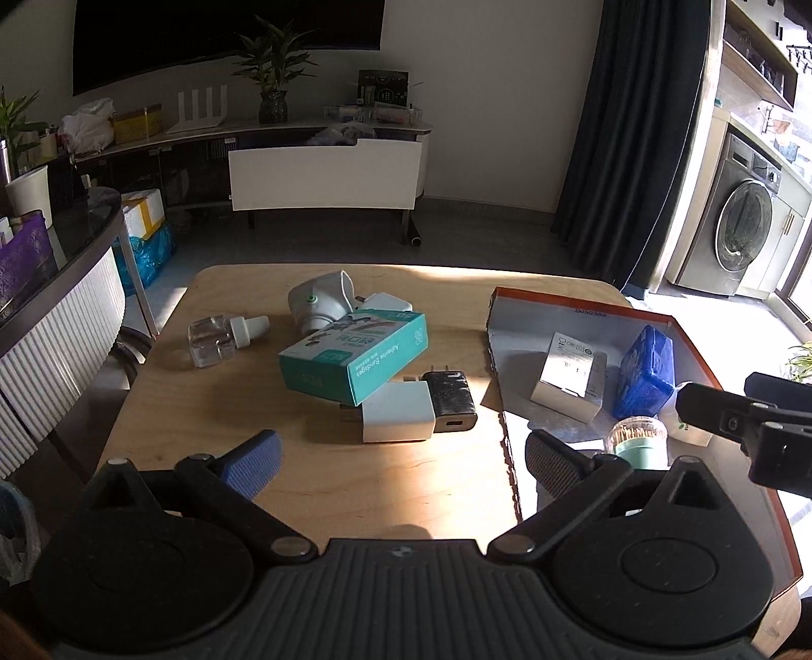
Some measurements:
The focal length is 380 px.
Does moving the cardboard box at (538, 315) to the image centre require decreasing its x-coordinate?
yes
I want a half-size crop that excludes the part of the cardboard box at (538, 315). Which half do I discard, left or right?
right
